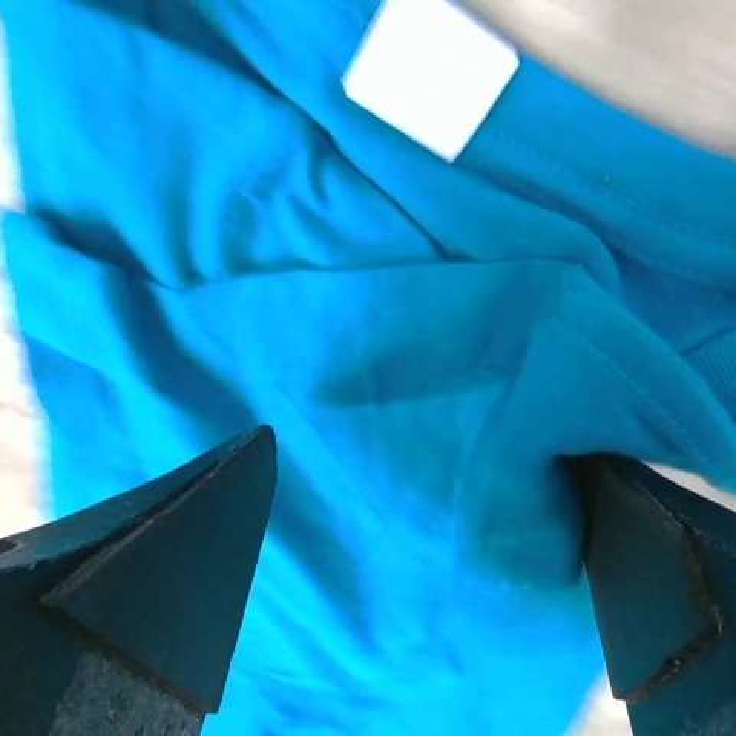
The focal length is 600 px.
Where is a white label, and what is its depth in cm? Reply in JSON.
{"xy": [430, 54], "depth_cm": 11.5}
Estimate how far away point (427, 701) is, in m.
0.203
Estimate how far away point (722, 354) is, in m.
0.121
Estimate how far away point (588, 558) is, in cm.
13.0
